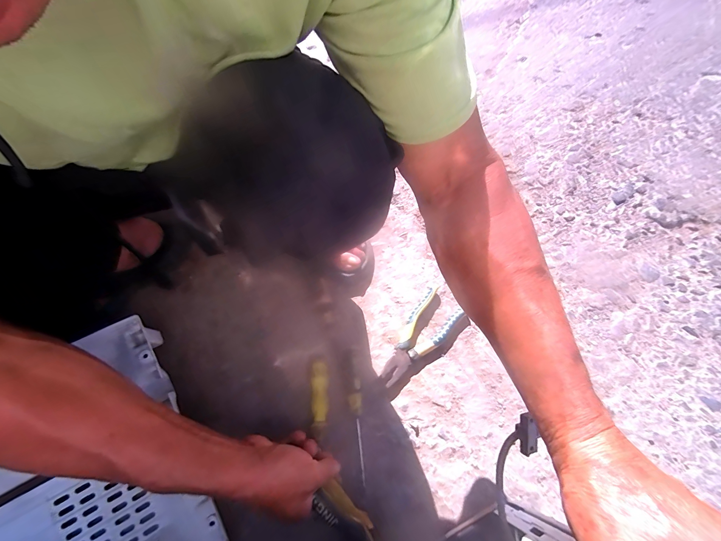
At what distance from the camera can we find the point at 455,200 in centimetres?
26.5

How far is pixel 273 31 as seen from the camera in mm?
193

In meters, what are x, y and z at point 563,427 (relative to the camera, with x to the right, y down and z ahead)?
(0.134, 0.104, 0.200)

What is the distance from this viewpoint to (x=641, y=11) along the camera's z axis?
1.072 meters

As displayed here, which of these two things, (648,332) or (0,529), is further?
(648,332)

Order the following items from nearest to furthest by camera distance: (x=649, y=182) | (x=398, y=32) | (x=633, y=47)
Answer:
(x=398, y=32) < (x=649, y=182) < (x=633, y=47)

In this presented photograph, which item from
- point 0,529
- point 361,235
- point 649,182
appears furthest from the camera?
point 649,182

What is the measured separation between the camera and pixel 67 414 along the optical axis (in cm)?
23.0

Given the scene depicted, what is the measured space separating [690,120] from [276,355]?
3.842ft

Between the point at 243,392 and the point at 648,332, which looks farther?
the point at 648,332

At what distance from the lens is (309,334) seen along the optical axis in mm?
507

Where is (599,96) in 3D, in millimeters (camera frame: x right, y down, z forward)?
(660, -481, 836)

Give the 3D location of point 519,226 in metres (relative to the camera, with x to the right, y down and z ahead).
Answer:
(0.130, -0.037, 0.249)

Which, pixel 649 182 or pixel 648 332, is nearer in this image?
pixel 648 332

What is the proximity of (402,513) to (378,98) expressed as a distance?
48.3 centimetres

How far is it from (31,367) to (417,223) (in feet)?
1.876

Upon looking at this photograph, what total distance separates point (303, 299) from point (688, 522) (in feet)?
1.561

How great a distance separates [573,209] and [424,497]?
627 millimetres

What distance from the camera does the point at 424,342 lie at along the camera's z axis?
0.508m

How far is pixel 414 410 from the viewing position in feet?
1.526

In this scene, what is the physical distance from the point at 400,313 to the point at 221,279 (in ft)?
1.100

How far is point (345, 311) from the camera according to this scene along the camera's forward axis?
539mm

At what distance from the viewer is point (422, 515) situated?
1.320ft
